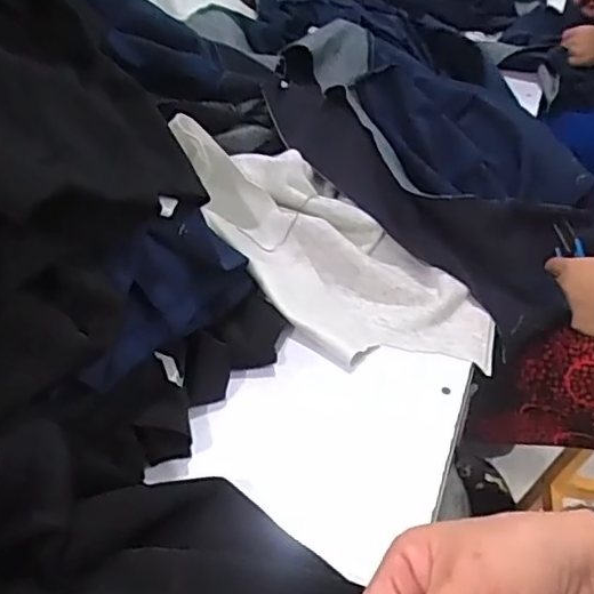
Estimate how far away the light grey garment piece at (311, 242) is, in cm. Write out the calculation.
Edges: (172, 120), (490, 372)
True span ≈ 39.0 cm
Span in pixels = sqrt((490 - 172)^2 + (372 - 120)^2) = 406 px
Focal length ≈ 670 px
Depth = focal length * true span / span in pixels = 670 * 39.0 / 406 = 64.4 cm
